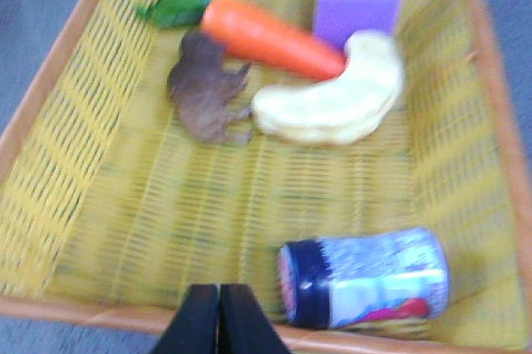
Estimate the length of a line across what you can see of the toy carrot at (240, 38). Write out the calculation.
Physical size ≈ 4.2 cm
Edge pixels: (231, 55), (258, 7)
Apparent size = √((258 − 231)² + (55 − 7)²) = 55 px
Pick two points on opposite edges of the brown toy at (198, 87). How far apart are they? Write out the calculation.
Physical size ≈ 5.9 cm
Edge pixels: (168, 89), (245, 85)
Apparent size = √((245 − 168)² + (89 − 85)²) = 77 px
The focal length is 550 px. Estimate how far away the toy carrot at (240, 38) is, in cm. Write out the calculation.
Distance from the camera = focal length × physical size ÷ apparent size = 550 × 4.2 ÷ 55 = 42.0 cm
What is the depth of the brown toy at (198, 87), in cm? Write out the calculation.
Distance from the camera = focal length × physical size ÷ apparent size = 550 × 5.9 ÷ 77 = 42.1 cm
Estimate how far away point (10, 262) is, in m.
0.286
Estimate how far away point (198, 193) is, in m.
0.365
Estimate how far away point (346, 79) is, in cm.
38.8
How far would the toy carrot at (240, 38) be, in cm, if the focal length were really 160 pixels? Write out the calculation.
Distance from the camera = focal length × physical size ÷ apparent size = 160 × 4.2 ÷ 55 = 12.2 cm
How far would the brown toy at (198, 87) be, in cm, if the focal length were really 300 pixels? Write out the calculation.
Distance from the camera = focal length × physical size ÷ apparent size = 300 × 5.9 ÷ 77 = 23.0 cm
